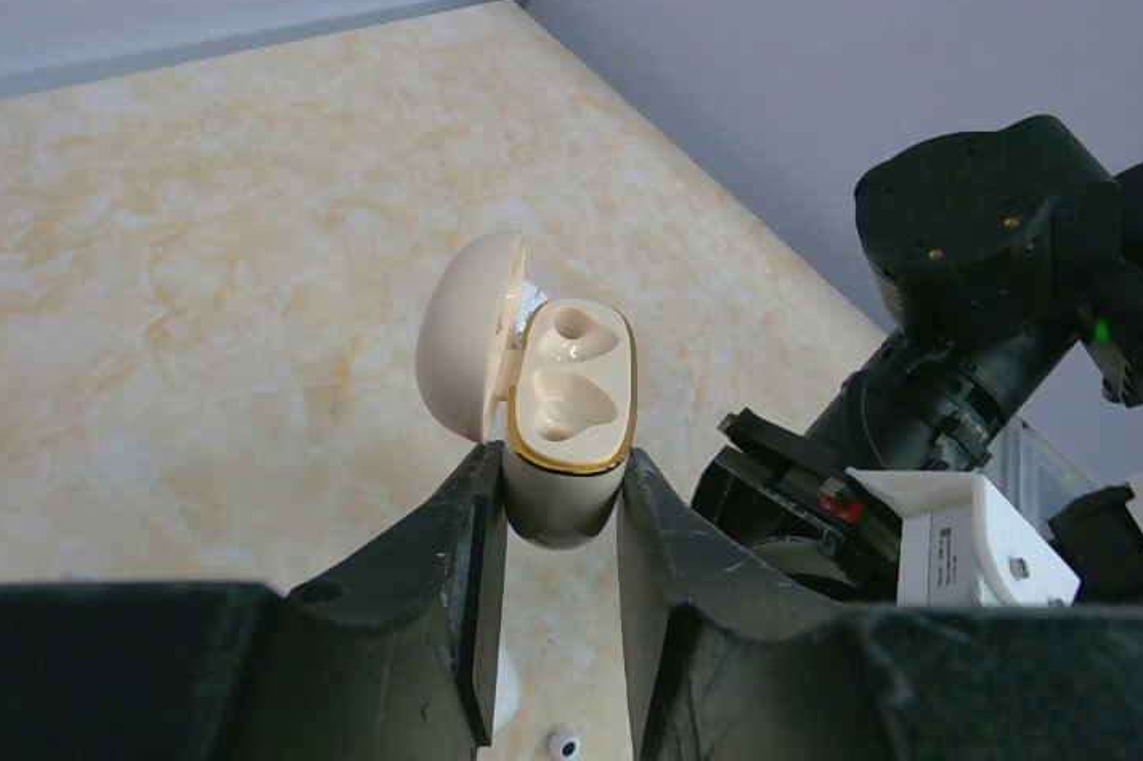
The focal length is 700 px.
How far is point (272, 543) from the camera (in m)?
0.332
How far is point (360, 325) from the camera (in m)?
0.431
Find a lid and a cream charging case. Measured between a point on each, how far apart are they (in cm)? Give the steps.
Lid: at (474, 302), depth ≈ 12.0 cm
Cream charging case: at (559, 371), depth ≈ 12.4 cm
Offset across the image ≈ 1.9 cm
Depth offset = 12.4 − 12.0 = 0.4 cm
Distance = √(offset across the image² + depth offset²) = √(1.9² + 0.4²) = 1.9 cm
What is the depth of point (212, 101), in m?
0.476
